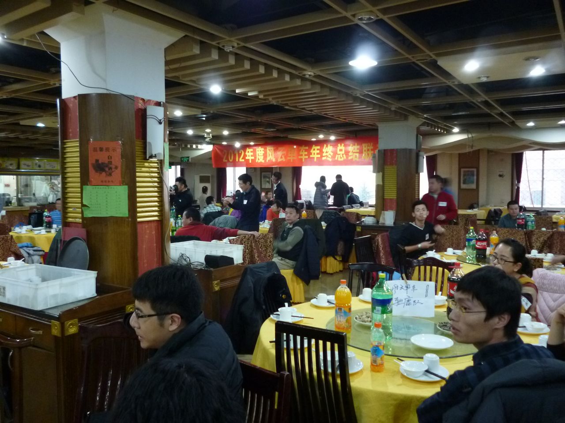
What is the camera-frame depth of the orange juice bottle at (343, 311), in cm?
241.2
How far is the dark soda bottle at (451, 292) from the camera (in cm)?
266.1
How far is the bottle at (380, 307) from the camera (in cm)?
232.4
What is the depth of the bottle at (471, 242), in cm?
450.4
